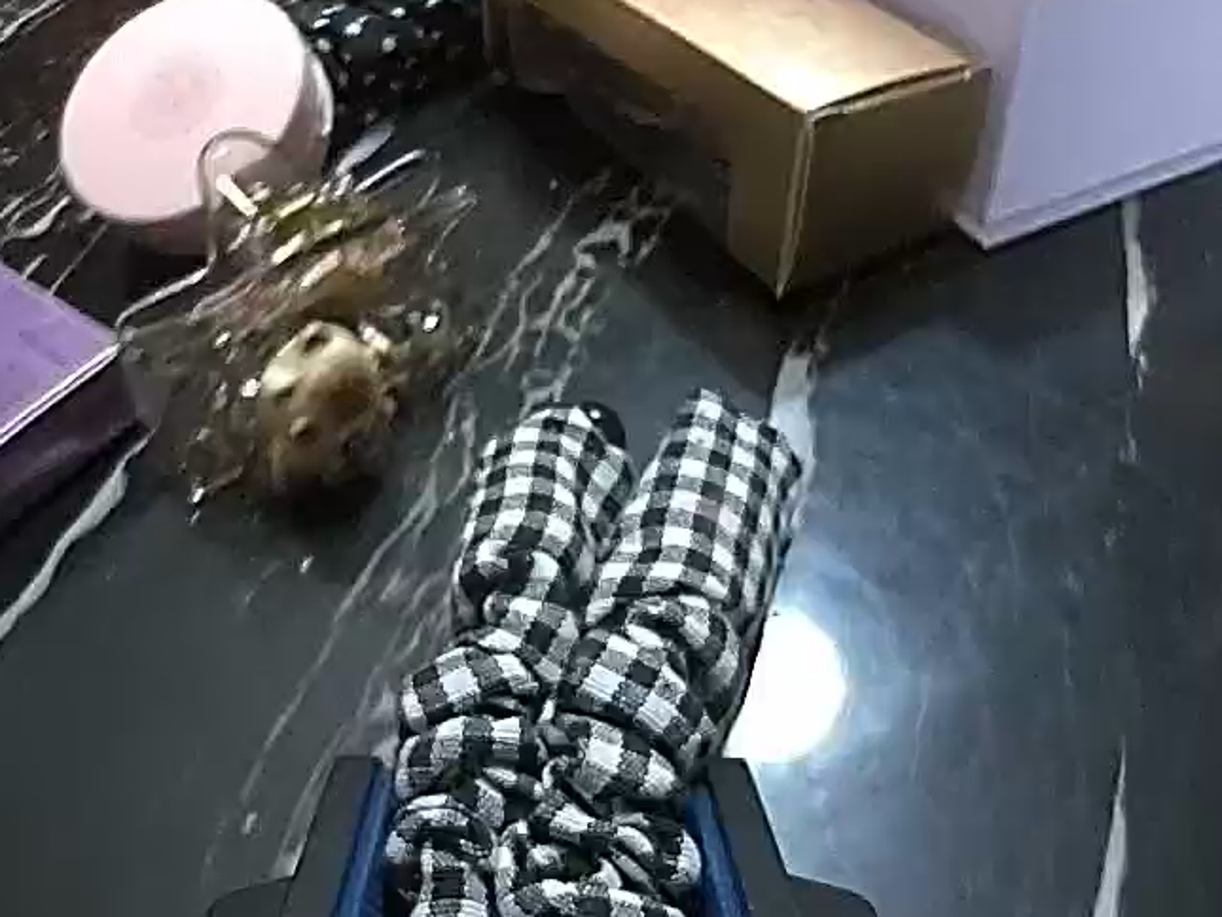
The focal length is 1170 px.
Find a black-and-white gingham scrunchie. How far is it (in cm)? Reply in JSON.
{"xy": [539, 844], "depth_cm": 10.4}
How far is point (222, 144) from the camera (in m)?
0.188
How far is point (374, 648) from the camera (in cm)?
14.9
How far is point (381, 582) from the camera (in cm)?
15.6
